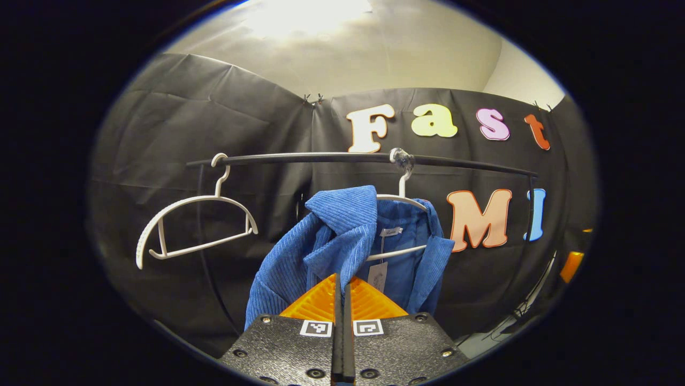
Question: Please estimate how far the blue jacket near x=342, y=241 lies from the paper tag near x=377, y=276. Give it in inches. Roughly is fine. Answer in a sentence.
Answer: The actual distance between the blue jacket near x=342, y=241 and the paper tag near x=377, y=276 is close to 6 in.

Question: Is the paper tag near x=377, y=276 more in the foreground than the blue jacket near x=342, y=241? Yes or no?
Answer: no

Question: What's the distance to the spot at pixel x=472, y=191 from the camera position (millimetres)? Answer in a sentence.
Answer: Relative to the camera, the spot at pixel x=472, y=191 sits at a depth of 535 mm.

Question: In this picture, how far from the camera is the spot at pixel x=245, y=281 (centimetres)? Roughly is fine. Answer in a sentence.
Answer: The camera is separated from the spot at pixel x=245, y=281 by 53 cm.

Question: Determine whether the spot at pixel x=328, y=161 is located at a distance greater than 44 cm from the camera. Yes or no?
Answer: no

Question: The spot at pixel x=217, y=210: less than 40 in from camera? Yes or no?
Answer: yes

